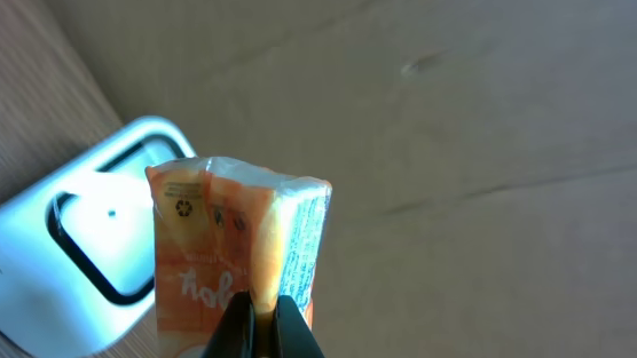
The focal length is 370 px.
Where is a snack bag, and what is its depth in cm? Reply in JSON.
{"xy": [240, 213], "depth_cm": 8.8}
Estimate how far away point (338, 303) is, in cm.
34.6
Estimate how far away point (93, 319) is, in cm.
18.5
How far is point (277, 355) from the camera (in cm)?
6.7
